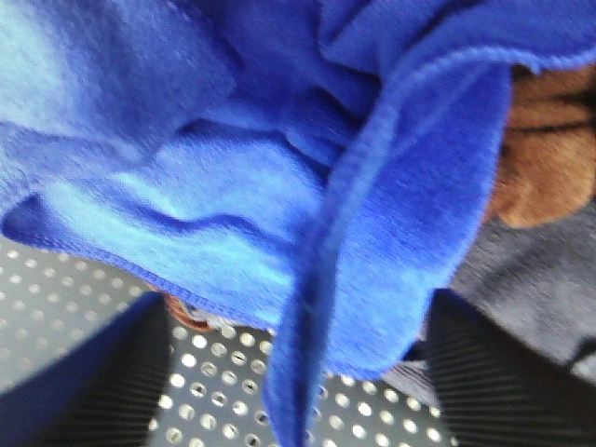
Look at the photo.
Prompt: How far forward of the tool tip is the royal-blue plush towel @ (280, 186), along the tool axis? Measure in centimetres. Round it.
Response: 5 centimetres

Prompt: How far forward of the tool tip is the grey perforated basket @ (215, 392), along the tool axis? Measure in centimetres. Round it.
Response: 6 centimetres

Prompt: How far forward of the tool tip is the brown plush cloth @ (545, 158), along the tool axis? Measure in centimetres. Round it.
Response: 3 centimetres

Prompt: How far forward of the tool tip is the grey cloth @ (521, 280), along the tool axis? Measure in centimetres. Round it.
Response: 3 centimetres

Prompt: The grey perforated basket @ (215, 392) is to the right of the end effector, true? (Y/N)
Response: N

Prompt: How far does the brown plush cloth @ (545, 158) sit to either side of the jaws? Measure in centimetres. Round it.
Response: right 7 centimetres

